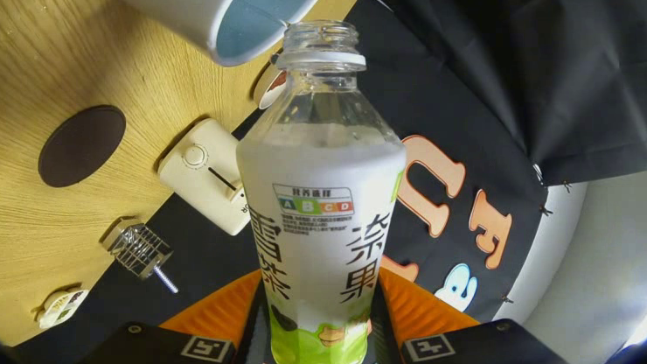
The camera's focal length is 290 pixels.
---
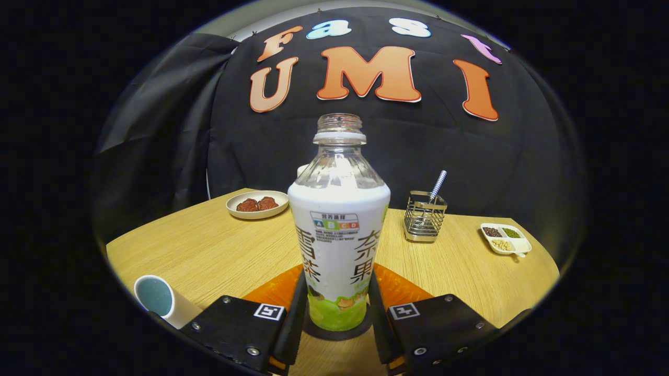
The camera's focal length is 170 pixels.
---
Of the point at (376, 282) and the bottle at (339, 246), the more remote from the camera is the point at (376, 282).
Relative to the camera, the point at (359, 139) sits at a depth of 88 mm.
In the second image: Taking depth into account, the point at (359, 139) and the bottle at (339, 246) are 65 mm apart.
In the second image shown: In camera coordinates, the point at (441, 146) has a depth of 420 mm.
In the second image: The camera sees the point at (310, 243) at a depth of 87 mm.
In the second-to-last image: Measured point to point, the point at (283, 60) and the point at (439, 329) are 119 mm apart.
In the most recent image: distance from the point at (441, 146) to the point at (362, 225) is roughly 483 mm
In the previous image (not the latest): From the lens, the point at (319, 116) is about 82 mm away.
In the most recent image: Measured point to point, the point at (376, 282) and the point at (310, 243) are 61 mm apart.
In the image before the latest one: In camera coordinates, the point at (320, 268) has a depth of 93 mm.
